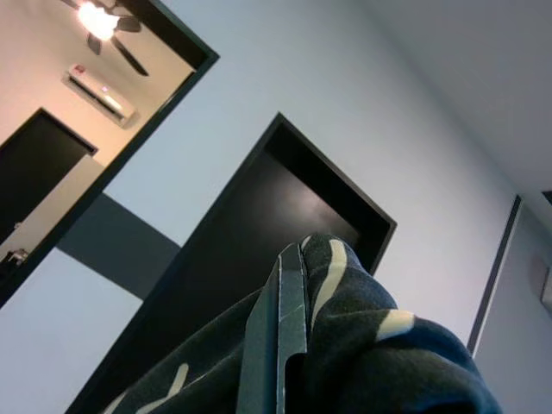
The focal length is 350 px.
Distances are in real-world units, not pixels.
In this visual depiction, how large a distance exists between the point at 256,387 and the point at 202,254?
48.77 inches

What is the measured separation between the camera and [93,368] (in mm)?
1020

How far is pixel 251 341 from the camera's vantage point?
0.07m

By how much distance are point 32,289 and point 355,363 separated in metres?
1.15

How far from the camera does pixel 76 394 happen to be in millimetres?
1000

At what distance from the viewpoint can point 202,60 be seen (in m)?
1.43

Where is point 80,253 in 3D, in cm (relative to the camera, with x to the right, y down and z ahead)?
(-57.9, 14.5, 102.5)

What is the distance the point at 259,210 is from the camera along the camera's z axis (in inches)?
55.42

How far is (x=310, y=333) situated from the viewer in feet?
0.24

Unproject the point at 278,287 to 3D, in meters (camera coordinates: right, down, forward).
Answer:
(0.000, 0.021, 0.088)

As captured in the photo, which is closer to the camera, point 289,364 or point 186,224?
point 289,364

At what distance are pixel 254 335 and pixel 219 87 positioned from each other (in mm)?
1373

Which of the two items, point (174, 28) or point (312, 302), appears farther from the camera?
point (174, 28)

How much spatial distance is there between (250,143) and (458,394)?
136.2 centimetres

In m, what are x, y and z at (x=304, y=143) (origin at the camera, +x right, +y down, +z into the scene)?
(0.114, -0.267, 1.554)

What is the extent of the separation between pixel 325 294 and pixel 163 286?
3.793 ft

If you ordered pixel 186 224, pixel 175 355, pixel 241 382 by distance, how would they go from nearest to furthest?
pixel 241 382 < pixel 175 355 < pixel 186 224

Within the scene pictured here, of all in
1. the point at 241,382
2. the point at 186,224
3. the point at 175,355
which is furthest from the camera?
the point at 186,224

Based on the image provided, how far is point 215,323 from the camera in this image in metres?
0.11

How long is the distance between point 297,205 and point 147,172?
637 millimetres

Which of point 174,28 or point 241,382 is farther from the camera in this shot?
point 174,28

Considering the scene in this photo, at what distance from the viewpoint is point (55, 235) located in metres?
1.00

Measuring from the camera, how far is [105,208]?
1.07m
